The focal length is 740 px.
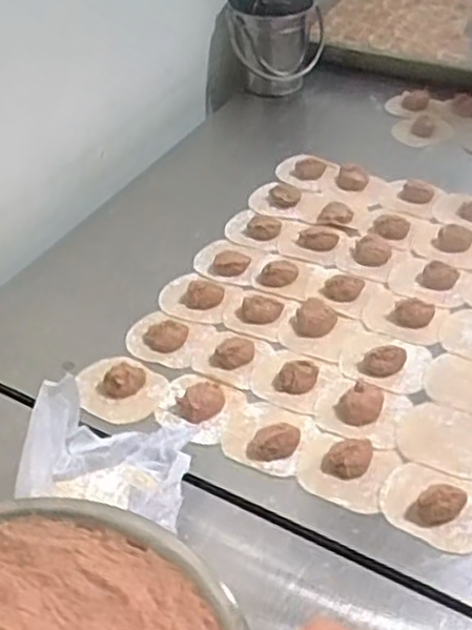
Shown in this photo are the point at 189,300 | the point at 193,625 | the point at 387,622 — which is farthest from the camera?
the point at 189,300

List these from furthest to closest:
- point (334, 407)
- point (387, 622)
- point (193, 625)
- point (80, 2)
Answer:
point (80, 2) > point (334, 407) > point (387, 622) > point (193, 625)

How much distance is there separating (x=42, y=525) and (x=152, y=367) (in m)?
0.27

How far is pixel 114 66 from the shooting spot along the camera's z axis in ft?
3.39

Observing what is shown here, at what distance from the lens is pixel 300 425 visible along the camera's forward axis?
2.239 ft

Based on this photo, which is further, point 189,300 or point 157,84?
point 157,84

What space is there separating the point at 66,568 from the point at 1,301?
39.8cm

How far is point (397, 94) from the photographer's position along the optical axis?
116.0 cm

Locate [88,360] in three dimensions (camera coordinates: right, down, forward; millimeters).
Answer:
(-149, 45, 756)

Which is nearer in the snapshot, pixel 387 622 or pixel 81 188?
pixel 387 622

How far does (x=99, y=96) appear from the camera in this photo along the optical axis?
1013 millimetres

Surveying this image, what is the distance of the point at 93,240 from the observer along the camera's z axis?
2.937 feet

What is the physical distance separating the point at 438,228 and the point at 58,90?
20.68 inches

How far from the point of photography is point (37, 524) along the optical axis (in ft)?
1.62

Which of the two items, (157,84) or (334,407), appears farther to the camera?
(157,84)

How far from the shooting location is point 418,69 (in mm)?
1145

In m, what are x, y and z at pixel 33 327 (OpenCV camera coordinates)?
(-0.213, 0.012, 0.783)

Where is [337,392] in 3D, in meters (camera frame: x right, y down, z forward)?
(0.098, 0.074, 0.708)

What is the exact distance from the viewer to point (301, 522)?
1.992 ft

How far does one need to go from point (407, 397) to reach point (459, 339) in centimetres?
10.1

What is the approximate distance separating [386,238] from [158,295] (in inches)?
10.92

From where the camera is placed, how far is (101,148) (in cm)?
101.7

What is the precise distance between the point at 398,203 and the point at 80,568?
0.63 meters
